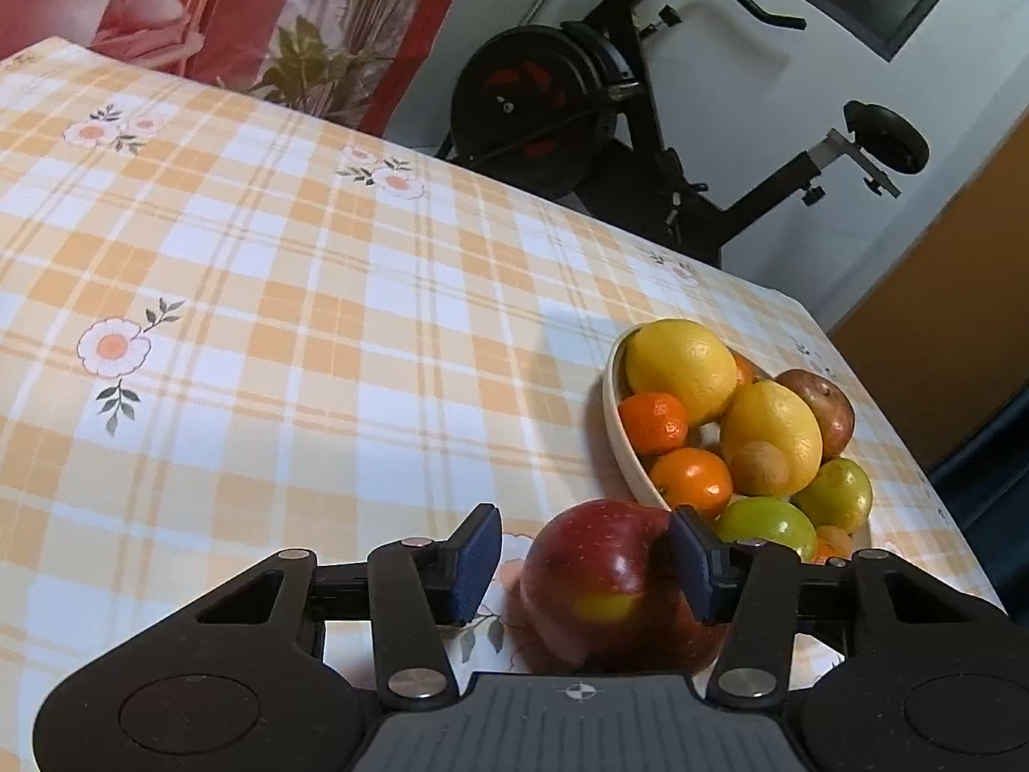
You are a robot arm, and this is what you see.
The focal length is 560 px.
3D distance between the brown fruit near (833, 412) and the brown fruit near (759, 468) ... 10 cm
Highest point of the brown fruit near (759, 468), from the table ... 5 cm
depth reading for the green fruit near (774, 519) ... 22 cm
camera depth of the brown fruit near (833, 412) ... 31 cm
